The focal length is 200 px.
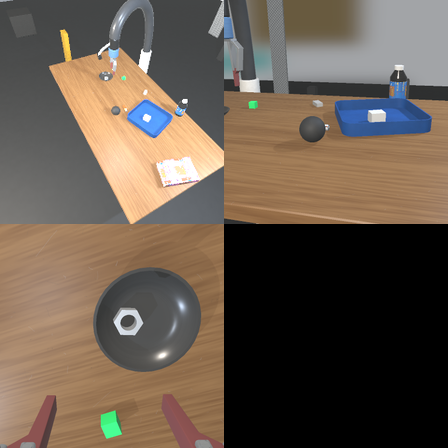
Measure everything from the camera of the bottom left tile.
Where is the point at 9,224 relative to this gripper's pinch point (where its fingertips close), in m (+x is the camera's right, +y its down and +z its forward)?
(-0.096, -0.154, 0.043)

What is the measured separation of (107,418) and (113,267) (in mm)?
176

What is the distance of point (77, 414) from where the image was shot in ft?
0.830

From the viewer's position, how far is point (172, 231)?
19.5 cm

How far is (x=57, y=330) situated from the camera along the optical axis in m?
0.218

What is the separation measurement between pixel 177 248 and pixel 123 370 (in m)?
0.141

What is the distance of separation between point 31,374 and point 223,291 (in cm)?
23.2

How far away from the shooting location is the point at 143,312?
213 mm

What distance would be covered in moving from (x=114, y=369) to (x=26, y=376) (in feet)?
0.349

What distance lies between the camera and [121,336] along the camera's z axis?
0.220 metres

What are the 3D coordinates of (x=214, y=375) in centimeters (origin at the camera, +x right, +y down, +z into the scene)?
(12.1, 4.7, 24.5)

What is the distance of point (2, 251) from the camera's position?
19.1 cm

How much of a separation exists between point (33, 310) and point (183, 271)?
0.162m

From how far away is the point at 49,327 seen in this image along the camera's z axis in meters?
0.216

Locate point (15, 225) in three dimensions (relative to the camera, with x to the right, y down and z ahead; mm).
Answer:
(-92, -105, 185)

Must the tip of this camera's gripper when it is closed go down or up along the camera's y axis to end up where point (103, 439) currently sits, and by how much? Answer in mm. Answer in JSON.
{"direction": "down", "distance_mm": 92}

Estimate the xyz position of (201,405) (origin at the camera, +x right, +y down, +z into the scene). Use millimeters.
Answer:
(112, 86, 257)

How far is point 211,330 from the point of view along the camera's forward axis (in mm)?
227

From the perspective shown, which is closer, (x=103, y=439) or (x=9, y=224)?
(x=9, y=224)

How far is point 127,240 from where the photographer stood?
195 mm

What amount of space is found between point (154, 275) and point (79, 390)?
156 millimetres
